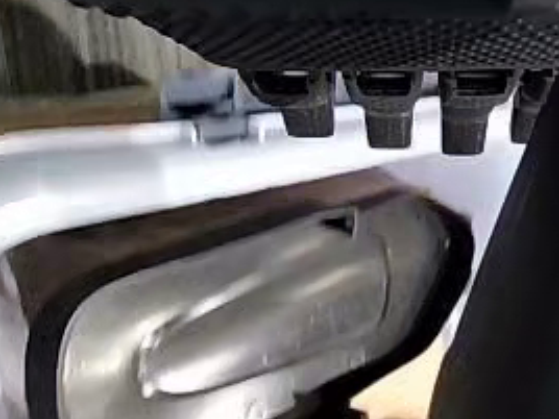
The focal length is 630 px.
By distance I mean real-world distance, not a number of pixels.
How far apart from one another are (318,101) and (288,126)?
4.2 cm

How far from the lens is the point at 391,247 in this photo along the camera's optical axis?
412 millimetres

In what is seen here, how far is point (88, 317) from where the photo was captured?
313 millimetres

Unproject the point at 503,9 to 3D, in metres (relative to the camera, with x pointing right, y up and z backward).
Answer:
(0.022, 0.020, -0.060)

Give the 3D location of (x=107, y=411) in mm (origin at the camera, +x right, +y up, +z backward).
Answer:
(-77, -95, -328)

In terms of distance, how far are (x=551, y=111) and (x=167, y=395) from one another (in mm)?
306

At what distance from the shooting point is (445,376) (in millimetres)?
84

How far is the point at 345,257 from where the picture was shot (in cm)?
39.1

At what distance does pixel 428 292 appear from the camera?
1.468ft

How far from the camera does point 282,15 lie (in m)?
0.070

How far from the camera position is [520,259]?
6.8 centimetres

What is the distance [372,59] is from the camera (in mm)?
95

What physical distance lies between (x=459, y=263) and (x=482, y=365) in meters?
0.405

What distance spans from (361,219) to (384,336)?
88 millimetres

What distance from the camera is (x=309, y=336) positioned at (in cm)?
38.5

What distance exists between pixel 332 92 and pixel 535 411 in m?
0.110

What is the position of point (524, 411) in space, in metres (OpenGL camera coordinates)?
(0.028, -0.024, -0.070)
